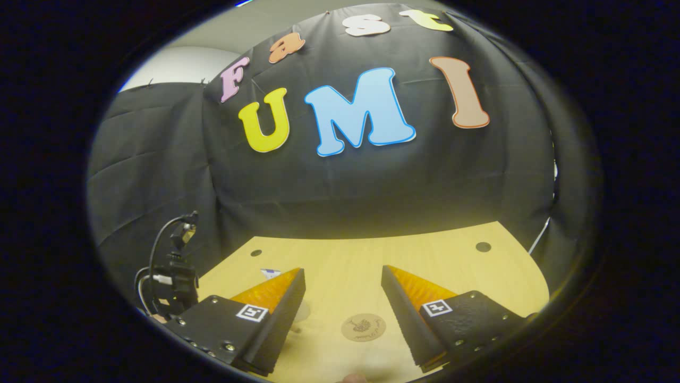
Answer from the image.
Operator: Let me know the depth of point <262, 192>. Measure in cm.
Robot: 76.9 centimeters or so.
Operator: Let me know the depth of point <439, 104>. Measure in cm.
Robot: 39.3 centimeters or so.
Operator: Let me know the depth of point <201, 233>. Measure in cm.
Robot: 75.7 centimeters or so.
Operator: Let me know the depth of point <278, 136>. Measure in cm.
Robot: 65.4 centimeters or so.
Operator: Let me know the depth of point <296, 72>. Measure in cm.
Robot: 52.0 centimeters or so.
